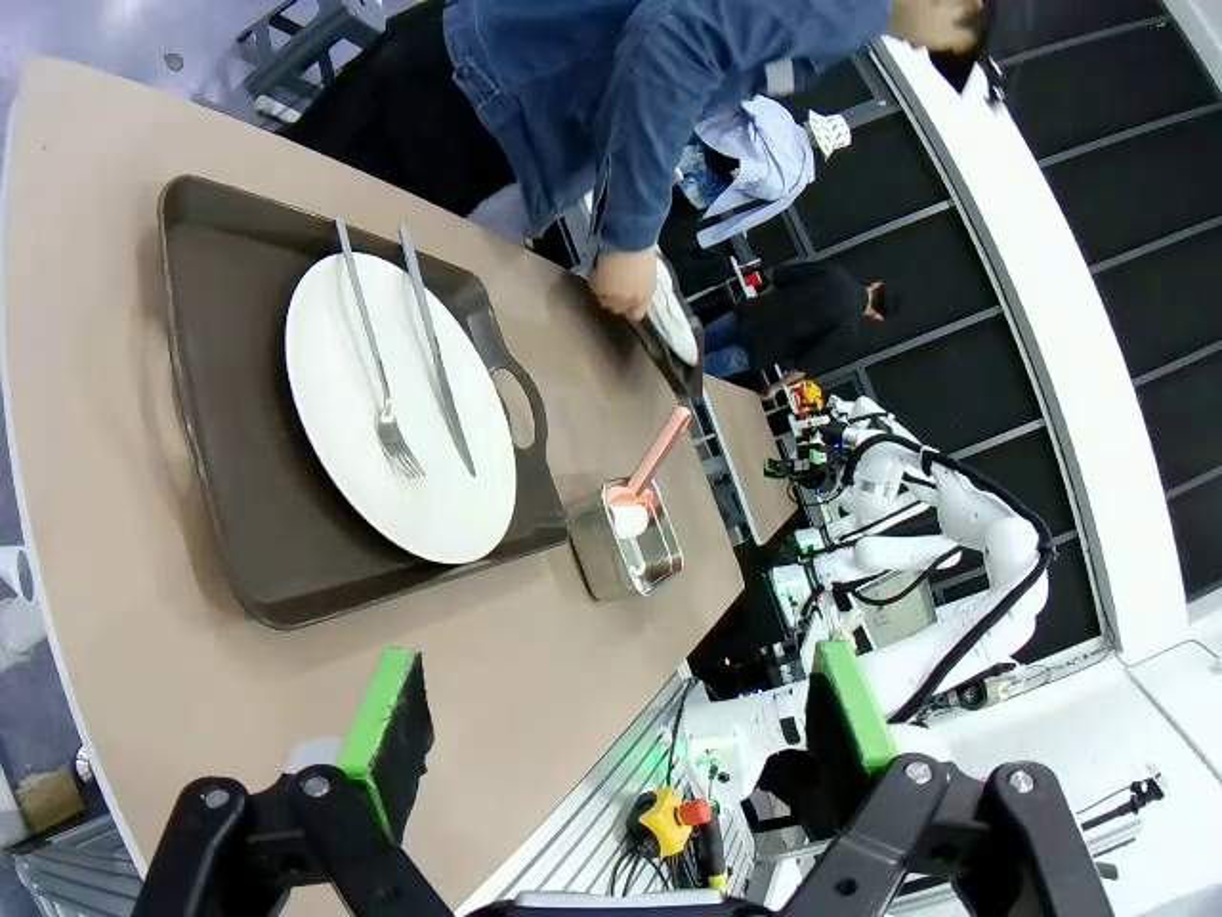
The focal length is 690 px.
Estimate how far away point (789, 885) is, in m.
1.20
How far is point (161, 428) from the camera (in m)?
0.32
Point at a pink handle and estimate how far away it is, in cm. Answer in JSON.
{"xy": [663, 447], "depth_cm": 75.4}
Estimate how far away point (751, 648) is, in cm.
214.0
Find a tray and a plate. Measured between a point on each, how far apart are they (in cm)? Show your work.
Tray: pixel (308, 562), depth ≈ 38.9 cm
Plate: pixel (447, 516), depth ≈ 51.1 cm
Difference across the image ≈ 6.3 cm
Depth difference = 51.1 - 38.9 = 12.2 cm
Straight-line distance = √(difference across the image² + depth difference²) = √(6.3² + 12.2²) = 13.7 cm
